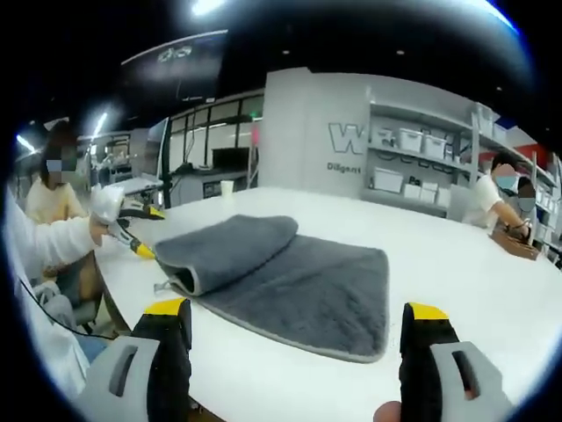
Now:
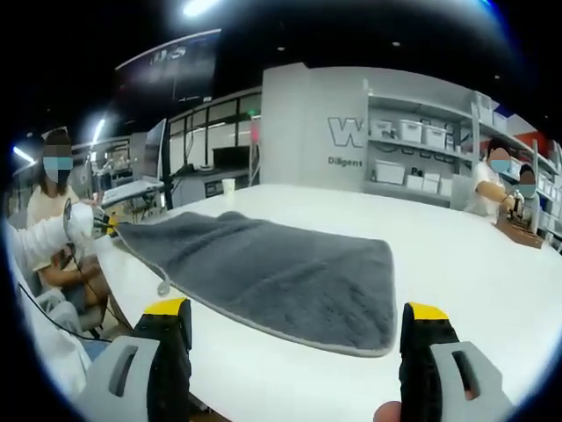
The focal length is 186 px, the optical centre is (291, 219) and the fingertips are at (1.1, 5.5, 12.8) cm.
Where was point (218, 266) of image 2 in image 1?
[216, 268]
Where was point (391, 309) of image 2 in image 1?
[383, 317]
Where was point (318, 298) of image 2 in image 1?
[314, 303]
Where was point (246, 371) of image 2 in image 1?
[242, 372]
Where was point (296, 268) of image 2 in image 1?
[294, 273]
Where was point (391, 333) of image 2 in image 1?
[383, 340]
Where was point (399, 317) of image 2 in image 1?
[392, 324]
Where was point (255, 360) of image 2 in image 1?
[251, 362]
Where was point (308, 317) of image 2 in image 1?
[303, 322]
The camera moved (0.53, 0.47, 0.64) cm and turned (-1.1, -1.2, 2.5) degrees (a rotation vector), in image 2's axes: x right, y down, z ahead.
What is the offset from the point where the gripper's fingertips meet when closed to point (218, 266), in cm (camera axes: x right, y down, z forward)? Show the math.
Same point in image 1: (216, 268)
Lens distortion: small
With the camera's turn undone = (216, 268) rotated by (1.1, 1.2, -2.5) degrees = (223, 267)
Disparity in x = 223 − 218 = 5 px, too small to triangulate
Estimated depth ≈ 32.8 cm
Right of the camera ≈ -13.9 cm
Down from the camera ≈ 9.0 cm
From the fingertips = (right, down, depth) − fingertips = (-13.9, 9.0, 32.8) − (1.1, 5.5, 12.8) = (-15.0, 3.5, 20.0) cm
Would the fingertips close on that exact spot? no
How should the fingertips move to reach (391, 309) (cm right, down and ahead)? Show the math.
Same point in image 1: (383, 317)
Lens distortion: too large to triangulate
Estimated depth ≈ 21.9 cm
Right of the camera ≈ 14.6 cm
Down from the camera ≈ 13.1 cm
From the fingertips = (right, down, depth) − fingertips = (14.6, 13.1, 21.9) − (1.1, 5.5, 12.8) = (13.5, 7.6, 9.1) cm
Would the fingertips close on that exact spot? no
